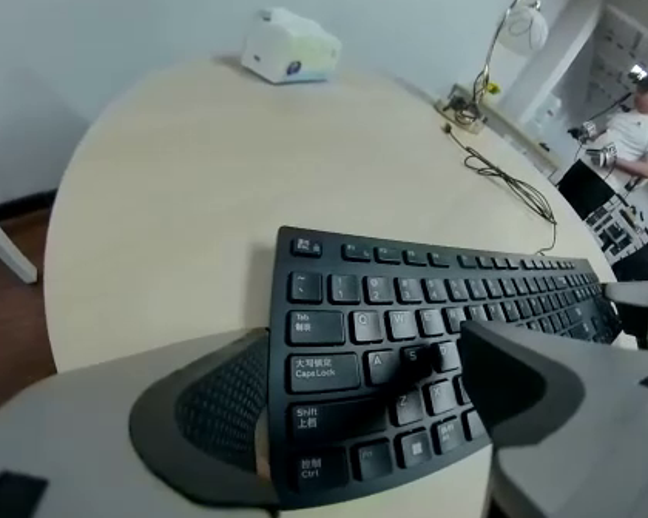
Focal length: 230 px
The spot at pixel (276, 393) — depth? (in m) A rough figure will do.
Approximately 0.09 m
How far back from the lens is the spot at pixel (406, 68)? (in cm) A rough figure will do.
Approximately 102 cm
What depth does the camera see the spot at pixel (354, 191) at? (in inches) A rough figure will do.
Approximately 7 in
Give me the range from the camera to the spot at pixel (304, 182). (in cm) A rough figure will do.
Approximately 18 cm
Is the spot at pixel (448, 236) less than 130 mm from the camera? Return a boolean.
False
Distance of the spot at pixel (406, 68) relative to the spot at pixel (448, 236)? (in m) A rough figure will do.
Approximately 1.41 m
